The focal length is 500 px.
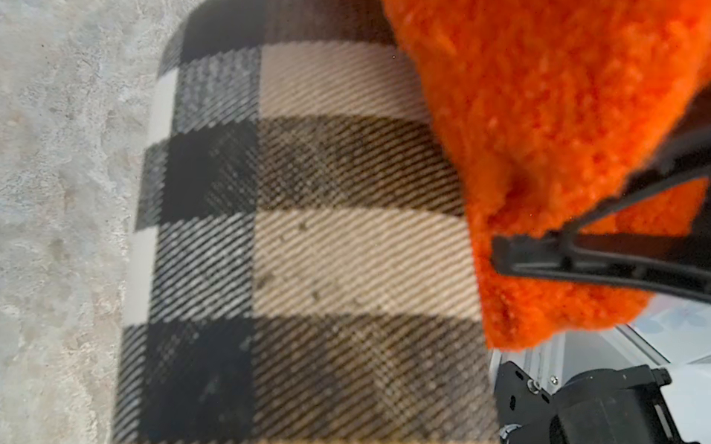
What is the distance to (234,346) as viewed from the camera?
2.59 inches

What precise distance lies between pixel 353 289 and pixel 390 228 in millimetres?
10

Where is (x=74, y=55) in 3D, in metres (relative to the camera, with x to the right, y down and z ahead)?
(-0.251, -0.138, 0.423)

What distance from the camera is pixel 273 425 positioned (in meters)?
0.06

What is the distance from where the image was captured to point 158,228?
78mm

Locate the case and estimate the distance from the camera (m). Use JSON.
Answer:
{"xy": [312, 317], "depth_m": 0.068}

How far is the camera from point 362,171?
7.7 cm

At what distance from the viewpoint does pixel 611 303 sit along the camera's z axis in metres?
0.12

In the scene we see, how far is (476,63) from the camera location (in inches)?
2.63

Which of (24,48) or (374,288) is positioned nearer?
(374,288)

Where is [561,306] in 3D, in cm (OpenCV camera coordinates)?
(4.5, 1.8, 11.7)

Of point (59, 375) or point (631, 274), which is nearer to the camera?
point (631, 274)

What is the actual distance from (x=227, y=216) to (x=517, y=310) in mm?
74

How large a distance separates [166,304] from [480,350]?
1.83 inches

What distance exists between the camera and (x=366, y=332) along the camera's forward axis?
0.223 feet

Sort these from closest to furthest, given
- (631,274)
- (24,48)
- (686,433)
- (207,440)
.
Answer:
(207,440) → (631,274) → (686,433) → (24,48)

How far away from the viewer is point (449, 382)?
70mm
